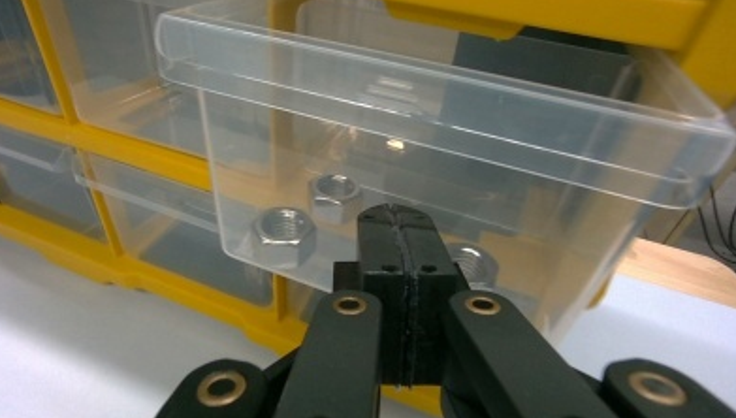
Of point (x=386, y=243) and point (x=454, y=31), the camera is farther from point (x=454, y=31).
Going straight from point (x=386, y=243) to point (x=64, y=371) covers 233 millimeters.
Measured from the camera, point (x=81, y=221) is 265 millimeters away.
